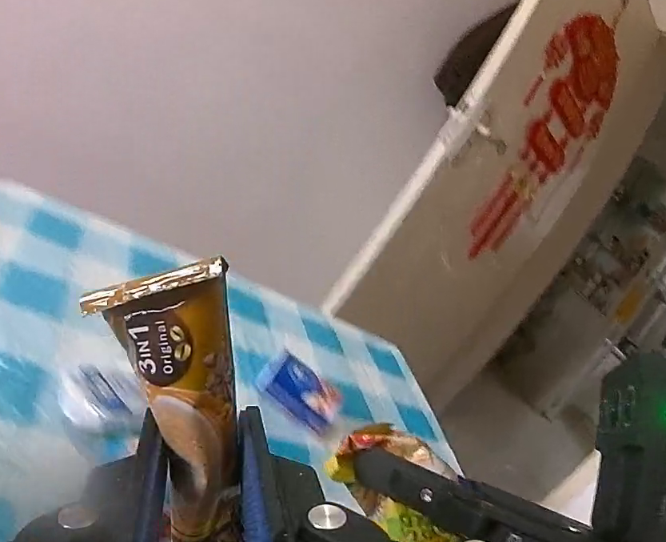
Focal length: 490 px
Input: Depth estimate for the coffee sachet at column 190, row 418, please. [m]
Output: Roughly 0.10m
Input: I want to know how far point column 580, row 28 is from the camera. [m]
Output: Roughly 1.23m
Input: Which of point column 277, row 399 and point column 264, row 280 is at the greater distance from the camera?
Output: Point column 264, row 280
